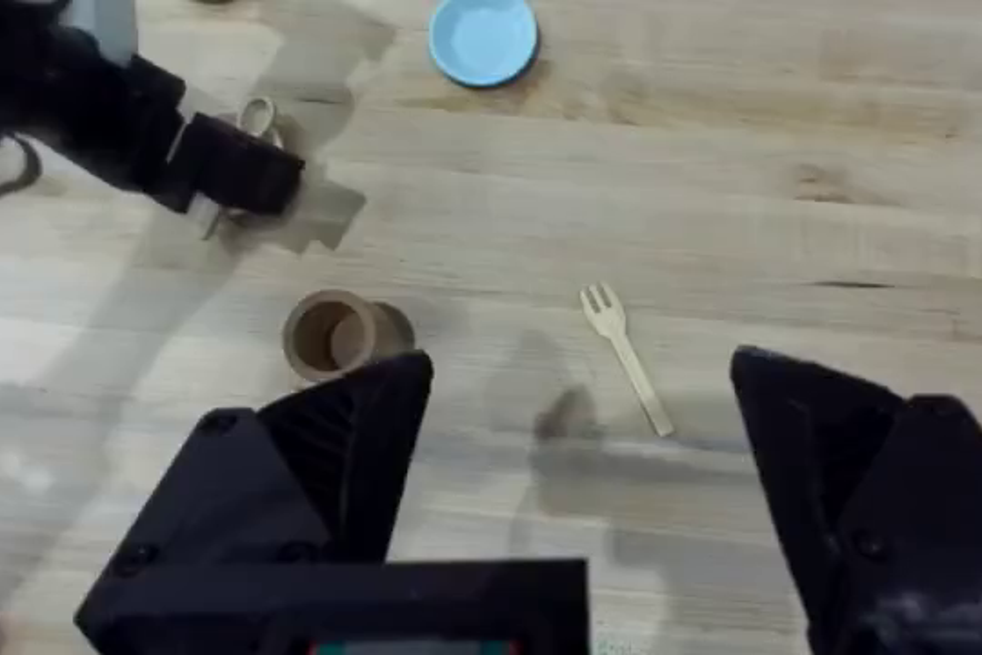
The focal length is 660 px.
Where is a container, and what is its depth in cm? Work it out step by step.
Pixel: (335, 337)
Endpoints: (284, 349), (398, 309)
Size in the image = sqrt((398 - 284)^2 + (349 - 309)^2) = 121 px
Real size ≈ 8.3 cm
Depth = focal length * real size / size in the image = 660 * 8.3 / 121 = 45.3 cm
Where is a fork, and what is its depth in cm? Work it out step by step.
Pixel: (626, 350)
Endpoints: (589, 286), (672, 425)
Size in the image = sqrt((672 - 589)^2 + (425 - 286)^2) = 162 px
Real size ≈ 11.0 cm
Depth = focal length * real size / size in the image = 660 * 11.0 / 162 = 44.8 cm
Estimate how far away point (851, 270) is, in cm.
45.8
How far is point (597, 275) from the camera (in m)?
0.463
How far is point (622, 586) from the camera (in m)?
0.432
